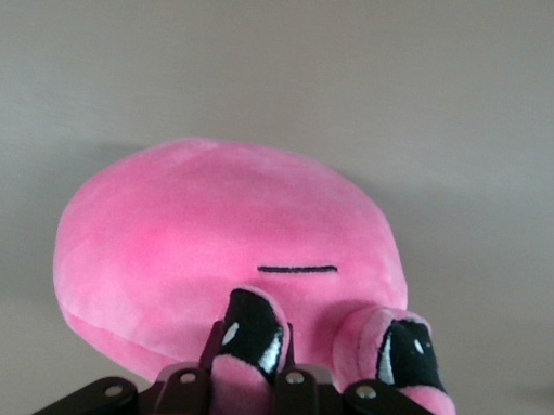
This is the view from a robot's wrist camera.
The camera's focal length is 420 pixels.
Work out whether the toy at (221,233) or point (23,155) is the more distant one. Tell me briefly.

Farther: point (23,155)

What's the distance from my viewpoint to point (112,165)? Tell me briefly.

310 mm.

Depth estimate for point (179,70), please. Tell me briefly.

320 mm from the camera.

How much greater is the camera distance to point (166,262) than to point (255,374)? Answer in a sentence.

I'd say 78 mm.

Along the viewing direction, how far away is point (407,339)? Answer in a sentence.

It's roughly 150 mm from the lens.

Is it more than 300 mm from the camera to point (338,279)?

nope

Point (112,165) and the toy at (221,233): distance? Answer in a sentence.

That's roughly 150 mm.

